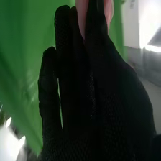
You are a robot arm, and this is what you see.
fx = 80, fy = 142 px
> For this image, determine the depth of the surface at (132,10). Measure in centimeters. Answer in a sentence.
The distance from the camera to the surface at (132,10) is 266.3 cm.
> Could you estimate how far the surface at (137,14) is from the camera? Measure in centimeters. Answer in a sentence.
The surface at (137,14) appears at a camera distance of 259.5 cm.
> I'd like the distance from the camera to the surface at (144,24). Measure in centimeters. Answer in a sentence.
The surface at (144,24) has a depth from the camera of 268.1 cm.
